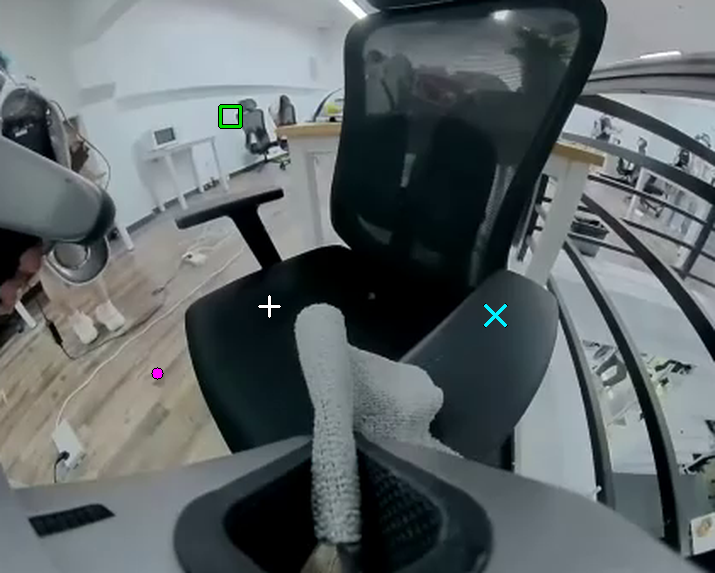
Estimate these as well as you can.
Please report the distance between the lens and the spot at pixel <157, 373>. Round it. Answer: 34 in
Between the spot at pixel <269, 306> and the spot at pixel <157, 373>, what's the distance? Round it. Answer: 32 in
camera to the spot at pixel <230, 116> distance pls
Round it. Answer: 132 in
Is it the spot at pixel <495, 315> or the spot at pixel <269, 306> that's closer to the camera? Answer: the spot at pixel <495, 315>
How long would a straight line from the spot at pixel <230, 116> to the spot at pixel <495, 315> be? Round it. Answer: 182 in
